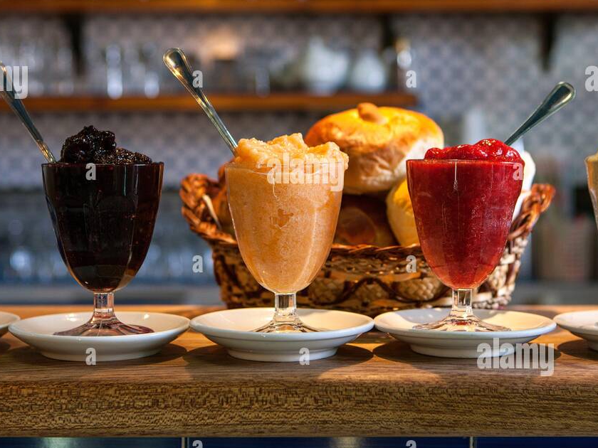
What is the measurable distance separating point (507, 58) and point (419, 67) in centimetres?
34

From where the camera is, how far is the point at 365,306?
117 cm

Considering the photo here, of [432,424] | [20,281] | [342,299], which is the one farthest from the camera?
[20,281]

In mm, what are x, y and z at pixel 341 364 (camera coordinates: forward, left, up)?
(881, -40, -133)

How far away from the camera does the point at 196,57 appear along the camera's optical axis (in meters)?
3.42

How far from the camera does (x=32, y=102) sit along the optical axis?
3178 mm

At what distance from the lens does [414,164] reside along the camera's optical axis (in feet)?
3.05

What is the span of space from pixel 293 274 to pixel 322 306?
0.25 metres

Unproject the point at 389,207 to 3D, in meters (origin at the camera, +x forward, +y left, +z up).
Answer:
(1.24, -0.12, 0.02)

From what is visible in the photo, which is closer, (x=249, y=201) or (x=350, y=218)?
(x=249, y=201)

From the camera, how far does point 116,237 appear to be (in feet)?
2.99

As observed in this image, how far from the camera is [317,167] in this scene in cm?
90

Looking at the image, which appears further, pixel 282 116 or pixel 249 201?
pixel 282 116

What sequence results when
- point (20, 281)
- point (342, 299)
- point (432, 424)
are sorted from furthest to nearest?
point (20, 281) > point (342, 299) > point (432, 424)

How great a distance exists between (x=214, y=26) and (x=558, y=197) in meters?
1.43

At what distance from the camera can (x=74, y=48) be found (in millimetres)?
3408

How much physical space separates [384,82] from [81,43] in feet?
3.71

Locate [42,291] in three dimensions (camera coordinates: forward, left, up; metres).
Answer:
(3.03, 0.84, -0.22)

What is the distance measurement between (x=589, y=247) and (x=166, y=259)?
148 cm

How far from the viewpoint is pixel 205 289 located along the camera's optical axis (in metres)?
2.95

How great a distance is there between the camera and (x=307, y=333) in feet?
2.86

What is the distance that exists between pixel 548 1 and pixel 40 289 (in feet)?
6.53

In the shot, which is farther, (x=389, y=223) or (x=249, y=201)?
(x=389, y=223)
